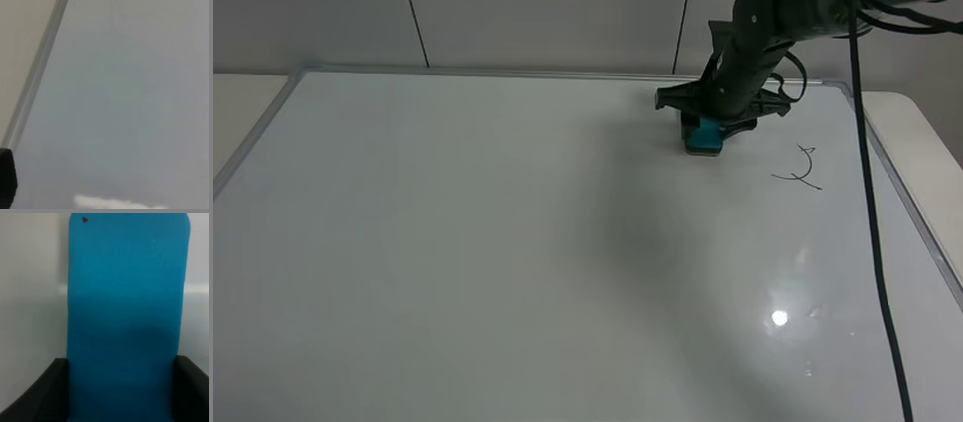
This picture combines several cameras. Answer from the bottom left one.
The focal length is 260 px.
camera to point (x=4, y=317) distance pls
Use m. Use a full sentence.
In this image, the depth of point (x=4, y=317) is roughly 0.128 m.
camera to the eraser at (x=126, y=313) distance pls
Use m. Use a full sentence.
In this image, the depth of the eraser at (x=126, y=313) is roughly 0.108 m.
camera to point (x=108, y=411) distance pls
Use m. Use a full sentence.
In this image, the depth of point (x=108, y=411) is roughly 0.113 m.
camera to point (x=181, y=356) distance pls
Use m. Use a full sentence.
In this image, the depth of point (x=181, y=356) is roughly 0.118 m.
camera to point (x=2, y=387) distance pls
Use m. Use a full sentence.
In this image, the depth of point (x=2, y=387) is roughly 0.129 m.
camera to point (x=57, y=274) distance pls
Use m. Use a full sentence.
In this image, the depth of point (x=57, y=274) is roughly 0.125 m.
